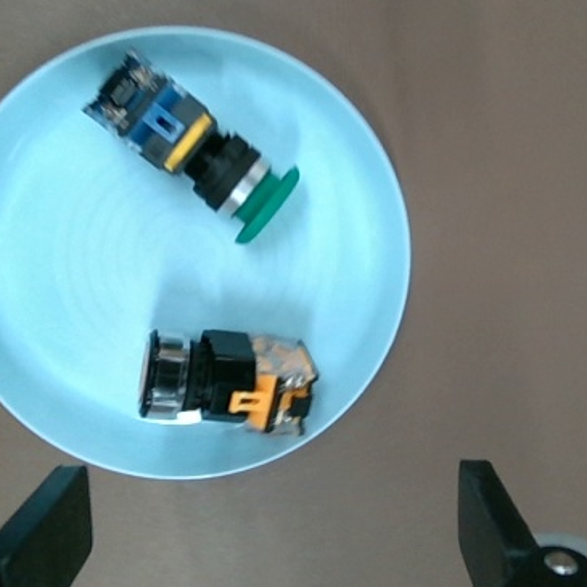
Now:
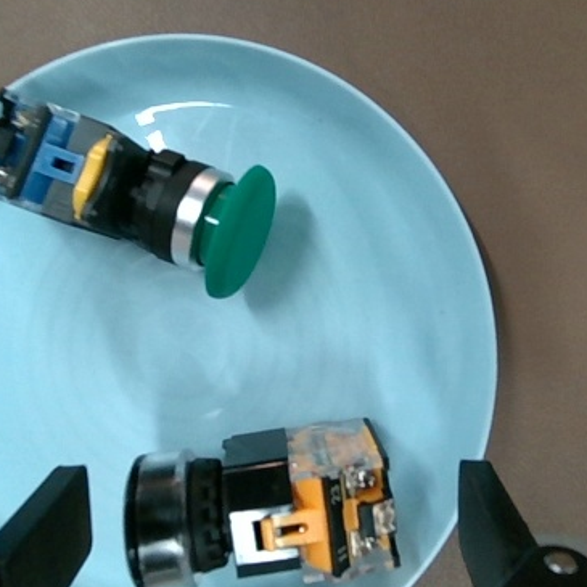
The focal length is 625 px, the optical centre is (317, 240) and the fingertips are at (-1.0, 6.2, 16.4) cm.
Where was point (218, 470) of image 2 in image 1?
[210, 354]
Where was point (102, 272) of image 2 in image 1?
[145, 188]
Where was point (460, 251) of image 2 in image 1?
[398, 258]
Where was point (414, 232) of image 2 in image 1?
[371, 234]
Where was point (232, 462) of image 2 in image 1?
[220, 351]
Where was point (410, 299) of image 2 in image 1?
[353, 275]
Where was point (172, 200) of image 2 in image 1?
[235, 177]
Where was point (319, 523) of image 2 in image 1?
[266, 401]
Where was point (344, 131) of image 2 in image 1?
[351, 152]
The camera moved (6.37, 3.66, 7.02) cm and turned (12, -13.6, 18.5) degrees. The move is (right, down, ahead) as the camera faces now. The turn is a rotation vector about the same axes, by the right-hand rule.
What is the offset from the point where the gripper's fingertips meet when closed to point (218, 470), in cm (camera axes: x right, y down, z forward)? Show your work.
Same point in image 1: (210, 354)
Lens distortion: small
With the camera's turn undone = (210, 354) rotated by (-12, 13.6, -18.5) degrees = (422, 500)
Disparity in x = 422 - 218 = 204 px
Pixels from centre = 422 - 317 = 105 px
Depth = (focal length * move right - pixels from centre * move ahead) / disparity = (625 * 6.37 - 105 * 7.02) / 204 = (3981.25 - 737.1) / 204 = 3244.15 / 204 = 15.9 cm
Right of the camera = (x - centre x) * depth / focal length = (218 - 317) * 15.9 / 625 = -2.5 cm
Down from the camera = (y - centre y) * depth / focal length = (470 - 240) * 15.9 / 625 = 5.9 cm
Offset = (right, down, depth) - fingertips = (-2.5, 5.9, 15.9) - (-1.0, 6.2, 16.4) = (-1.5, -0.3, -0.5) cm
Between the fingers? yes
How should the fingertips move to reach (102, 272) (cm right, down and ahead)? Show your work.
Same point in image 1: (145, 188)
Lens distortion: small
With the camera's turn undone = (145, 188) rotated by (-12, 13.6, -18.5) degrees = (308, 350)
Disparity in x = 308 - 102 = 206 px
Pixels from centre = 308 - 317 = -9 px
Depth = (focal length * move right - pixels from centre * move ahead) / disparity = (625 * 6.37 - (-9) * 7.02) / 206 = (3981.25 - (-63.18)) / 206 = 4044.43 / 206 = 19.6 cm
Right of the camera = (x - centre x) * depth / focal length = (102 - 317) * 19.6 / 625 = -6.7 cm
Down from the camera = (y - centre y) * depth / focal length = (272 - 240) * 19.6 / 625 = 1.0 cm
Offset = (right, down, depth) - fingertips = (-6.7, 1.0, 19.6) - (-1.0, 6.2, 16.4) = (-5.7, -5.2, 3.2) cm
Between the fingers? no
